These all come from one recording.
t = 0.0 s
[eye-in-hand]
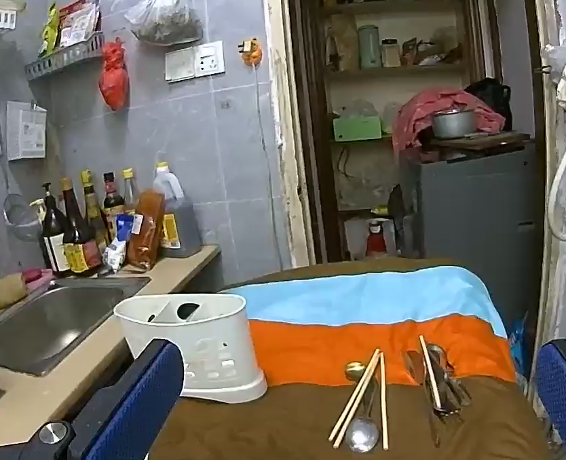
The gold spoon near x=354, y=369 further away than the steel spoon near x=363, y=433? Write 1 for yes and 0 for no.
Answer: 1
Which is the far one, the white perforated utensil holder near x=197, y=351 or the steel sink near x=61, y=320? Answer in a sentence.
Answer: As for the white perforated utensil holder near x=197, y=351 and the steel sink near x=61, y=320, the farther away is the steel sink.
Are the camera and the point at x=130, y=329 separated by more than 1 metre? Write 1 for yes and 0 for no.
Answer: 0
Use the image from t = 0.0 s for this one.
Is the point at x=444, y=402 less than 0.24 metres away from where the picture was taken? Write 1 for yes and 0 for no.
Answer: 0
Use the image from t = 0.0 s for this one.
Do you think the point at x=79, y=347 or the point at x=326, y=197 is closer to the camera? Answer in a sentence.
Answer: Comparing the point at x=79, y=347 and the point at x=326, y=197, the smaller distance from the camera belongs to the point at x=79, y=347.
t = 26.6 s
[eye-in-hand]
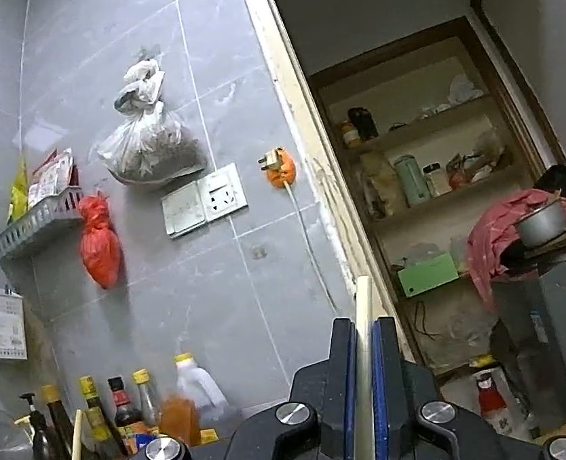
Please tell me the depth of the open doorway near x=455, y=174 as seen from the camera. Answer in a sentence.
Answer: In this image, the depth of the open doorway near x=455, y=174 is roughly 1.879 metres.
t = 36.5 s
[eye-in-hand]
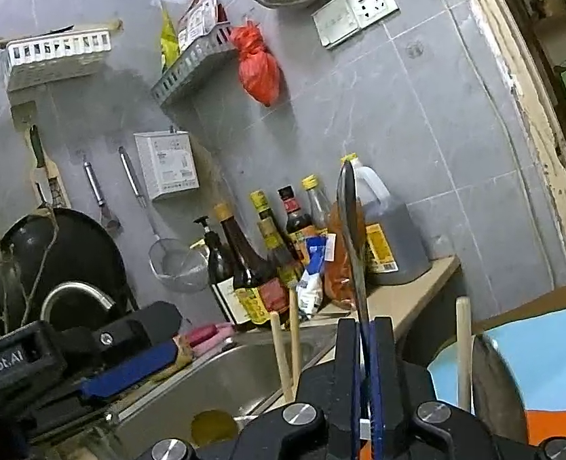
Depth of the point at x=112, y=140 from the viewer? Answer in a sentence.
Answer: Relative to the camera, the point at x=112, y=140 sits at a depth of 0.914 metres.
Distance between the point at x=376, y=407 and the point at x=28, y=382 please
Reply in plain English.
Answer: Straight-line distance, the point at x=376, y=407 to the point at x=28, y=382: 0.123 metres.
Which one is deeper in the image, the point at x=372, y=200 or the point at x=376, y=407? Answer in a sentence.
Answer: Of the point at x=376, y=407 and the point at x=372, y=200, the one with the larger depth is the point at x=372, y=200.
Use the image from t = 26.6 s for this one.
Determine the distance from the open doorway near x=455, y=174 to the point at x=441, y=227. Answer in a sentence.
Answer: The Euclidean distance from the open doorway near x=455, y=174 to the point at x=441, y=227 measures 0.268 metres.
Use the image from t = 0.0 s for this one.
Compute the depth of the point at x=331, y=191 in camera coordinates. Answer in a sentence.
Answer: The distance from the camera to the point at x=331, y=191 is 2.318 metres.
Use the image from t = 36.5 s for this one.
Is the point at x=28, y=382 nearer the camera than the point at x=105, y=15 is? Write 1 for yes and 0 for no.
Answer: 1
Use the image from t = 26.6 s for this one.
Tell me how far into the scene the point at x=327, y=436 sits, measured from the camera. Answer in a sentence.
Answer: The image puts the point at x=327, y=436 at a depth of 0.074 metres.
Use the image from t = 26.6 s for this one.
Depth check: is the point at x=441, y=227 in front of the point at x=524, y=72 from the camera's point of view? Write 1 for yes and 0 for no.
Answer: 0
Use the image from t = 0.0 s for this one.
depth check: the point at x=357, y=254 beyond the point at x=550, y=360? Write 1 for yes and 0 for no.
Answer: 1
